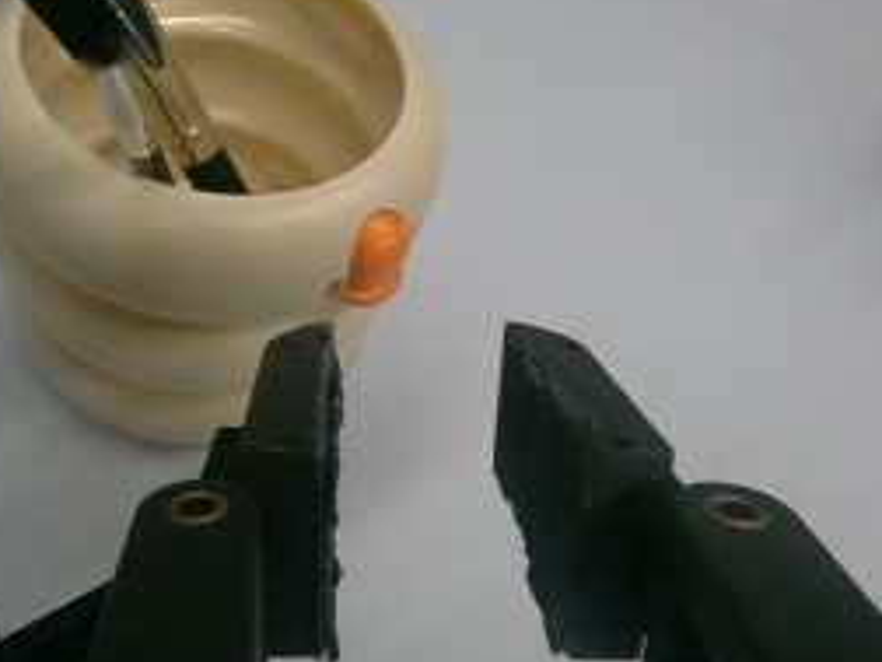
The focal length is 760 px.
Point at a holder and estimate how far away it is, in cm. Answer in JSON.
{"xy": [190, 218], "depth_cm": 13.7}
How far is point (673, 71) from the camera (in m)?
0.358
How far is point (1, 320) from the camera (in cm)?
22.3
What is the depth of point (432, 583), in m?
0.216
